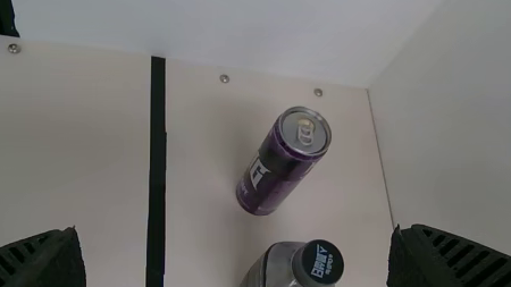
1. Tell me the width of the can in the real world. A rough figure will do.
53 mm
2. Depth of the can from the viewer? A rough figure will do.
432 mm
